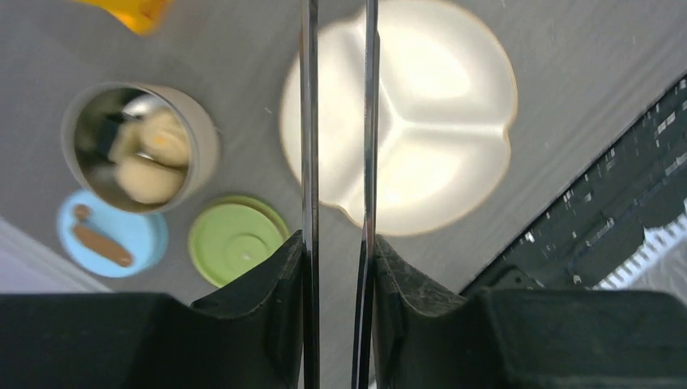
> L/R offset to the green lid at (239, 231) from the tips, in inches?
4.3 in left
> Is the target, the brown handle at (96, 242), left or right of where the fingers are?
left
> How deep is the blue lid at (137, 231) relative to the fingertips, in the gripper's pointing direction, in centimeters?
12.8 cm
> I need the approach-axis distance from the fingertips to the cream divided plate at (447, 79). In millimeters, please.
199 mm
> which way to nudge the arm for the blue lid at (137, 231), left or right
left
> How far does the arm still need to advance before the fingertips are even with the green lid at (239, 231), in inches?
5.2 in
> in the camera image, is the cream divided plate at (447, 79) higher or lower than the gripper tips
higher
